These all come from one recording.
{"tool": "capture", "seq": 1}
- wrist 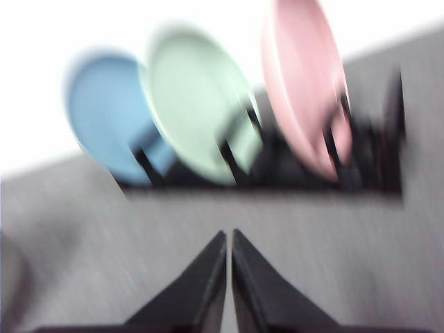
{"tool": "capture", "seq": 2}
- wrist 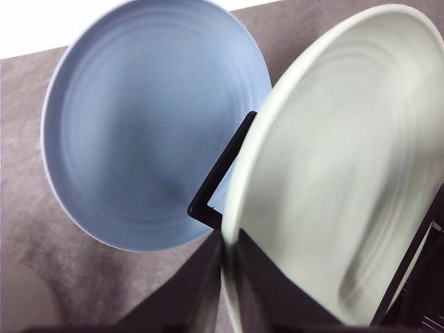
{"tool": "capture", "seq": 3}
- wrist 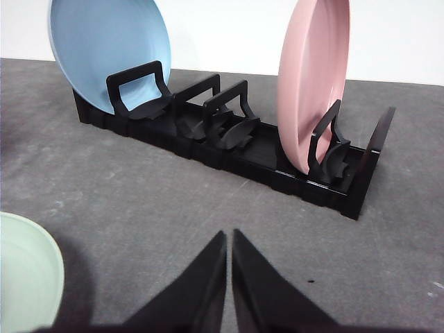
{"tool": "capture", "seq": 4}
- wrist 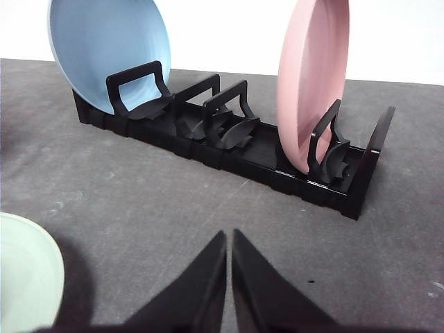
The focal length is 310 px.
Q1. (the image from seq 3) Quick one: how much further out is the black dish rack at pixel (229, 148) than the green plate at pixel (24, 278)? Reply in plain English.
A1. About 150 mm further away.

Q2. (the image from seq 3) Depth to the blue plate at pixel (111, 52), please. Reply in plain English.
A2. 455 mm from the camera.

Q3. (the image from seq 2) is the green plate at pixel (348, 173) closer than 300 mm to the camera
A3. yes

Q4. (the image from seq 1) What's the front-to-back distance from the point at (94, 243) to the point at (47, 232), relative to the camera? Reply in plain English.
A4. 74 mm farther.

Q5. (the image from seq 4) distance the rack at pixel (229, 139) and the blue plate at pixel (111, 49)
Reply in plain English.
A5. roughly 222 mm

